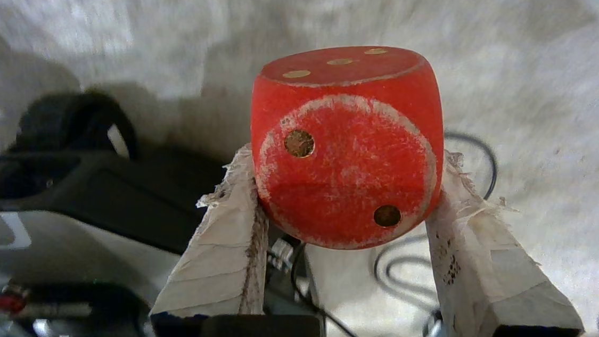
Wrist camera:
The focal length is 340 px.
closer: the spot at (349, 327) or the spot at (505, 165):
The spot at (505, 165)
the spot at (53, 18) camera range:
423 millimetres
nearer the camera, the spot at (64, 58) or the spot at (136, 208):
The spot at (136, 208)
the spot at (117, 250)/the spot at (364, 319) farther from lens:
The spot at (364, 319)
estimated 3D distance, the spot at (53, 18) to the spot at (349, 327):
792 millimetres
